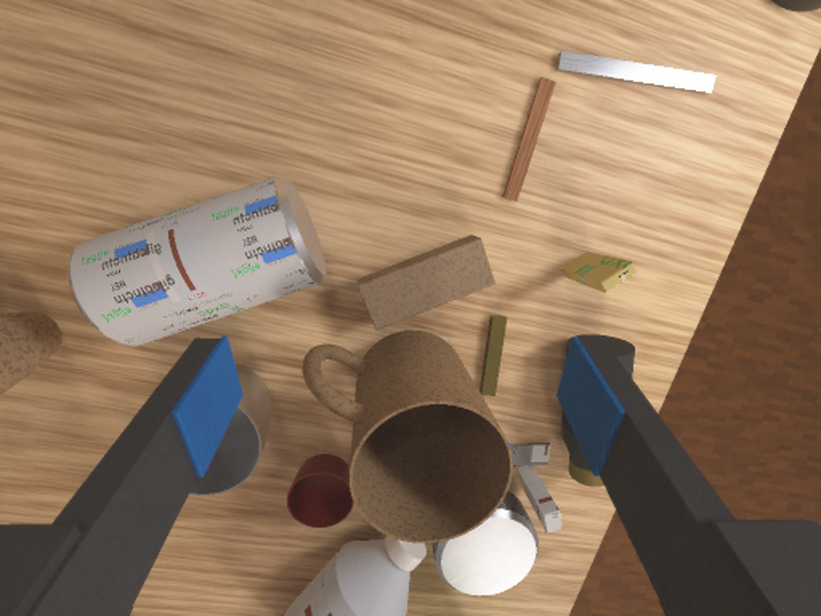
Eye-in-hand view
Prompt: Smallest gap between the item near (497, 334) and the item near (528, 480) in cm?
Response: 8

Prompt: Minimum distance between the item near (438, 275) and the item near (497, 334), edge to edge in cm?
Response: 3

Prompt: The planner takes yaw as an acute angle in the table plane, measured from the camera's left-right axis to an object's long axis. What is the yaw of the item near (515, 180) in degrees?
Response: 75

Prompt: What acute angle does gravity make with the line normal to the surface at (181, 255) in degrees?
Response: 14

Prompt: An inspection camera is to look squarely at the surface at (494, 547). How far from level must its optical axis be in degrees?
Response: 90

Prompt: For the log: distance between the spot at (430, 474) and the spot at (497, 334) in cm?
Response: 11

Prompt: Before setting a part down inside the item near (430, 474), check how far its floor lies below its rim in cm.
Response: 10

